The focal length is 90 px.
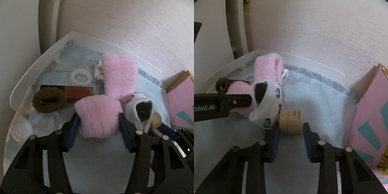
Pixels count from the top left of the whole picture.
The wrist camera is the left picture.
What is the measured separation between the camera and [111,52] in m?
0.213

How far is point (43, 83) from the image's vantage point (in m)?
0.144

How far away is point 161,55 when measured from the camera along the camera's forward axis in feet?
0.558

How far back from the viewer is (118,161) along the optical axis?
119mm

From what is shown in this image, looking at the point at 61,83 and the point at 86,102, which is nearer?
the point at 86,102

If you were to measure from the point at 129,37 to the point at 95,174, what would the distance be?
27.1cm

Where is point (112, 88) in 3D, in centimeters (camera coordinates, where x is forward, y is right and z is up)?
(14.9, 2.6, 1.4)

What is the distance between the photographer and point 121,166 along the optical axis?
0.116m

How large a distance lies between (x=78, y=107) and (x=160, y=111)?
7.79 inches

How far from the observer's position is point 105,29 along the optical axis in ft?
0.546

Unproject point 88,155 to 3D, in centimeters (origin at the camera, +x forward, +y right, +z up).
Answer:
(11.5, -1.3, -8.6)

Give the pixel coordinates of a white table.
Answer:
[24, 83]

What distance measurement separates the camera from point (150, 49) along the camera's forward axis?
0.559 feet

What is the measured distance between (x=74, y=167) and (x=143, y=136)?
0.343 feet

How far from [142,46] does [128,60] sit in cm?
8.2

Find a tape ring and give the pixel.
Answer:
[81,77]

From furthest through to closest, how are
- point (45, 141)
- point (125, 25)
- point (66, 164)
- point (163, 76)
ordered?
point (163, 76) > point (125, 25) > point (66, 164) > point (45, 141)

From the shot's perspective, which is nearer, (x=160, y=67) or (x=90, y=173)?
(x=90, y=173)

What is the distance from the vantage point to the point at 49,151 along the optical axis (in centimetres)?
5.5

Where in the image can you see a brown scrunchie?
[49, 100]

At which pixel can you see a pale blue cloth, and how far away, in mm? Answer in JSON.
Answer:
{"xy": [42, 119], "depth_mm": 121}
